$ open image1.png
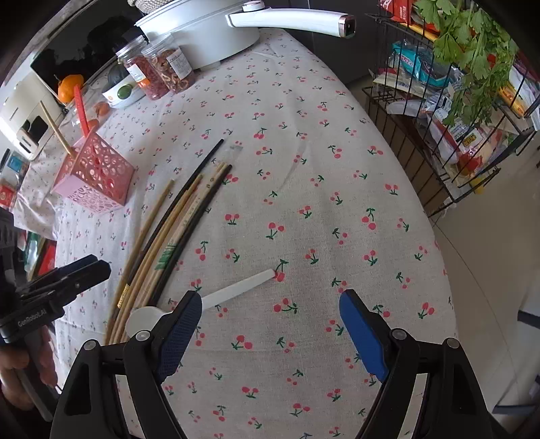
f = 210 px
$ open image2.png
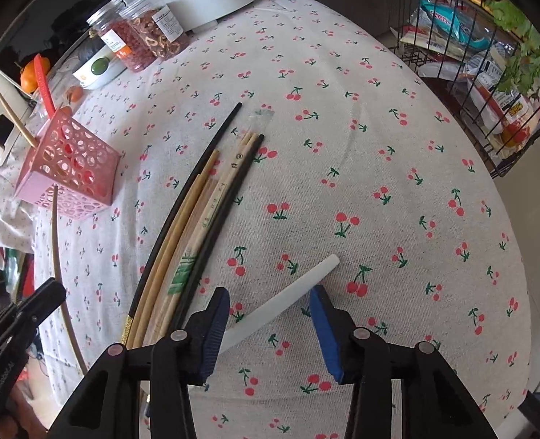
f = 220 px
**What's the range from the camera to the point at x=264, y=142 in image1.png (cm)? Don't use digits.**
twenty-one centimetres

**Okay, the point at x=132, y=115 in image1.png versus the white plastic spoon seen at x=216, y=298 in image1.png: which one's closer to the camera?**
the white plastic spoon seen at x=216, y=298 in image1.png

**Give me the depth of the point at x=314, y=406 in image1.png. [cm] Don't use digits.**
twelve centimetres

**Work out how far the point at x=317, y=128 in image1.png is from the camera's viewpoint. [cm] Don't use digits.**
twenty centimetres

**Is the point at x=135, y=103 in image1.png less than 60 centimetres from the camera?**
yes

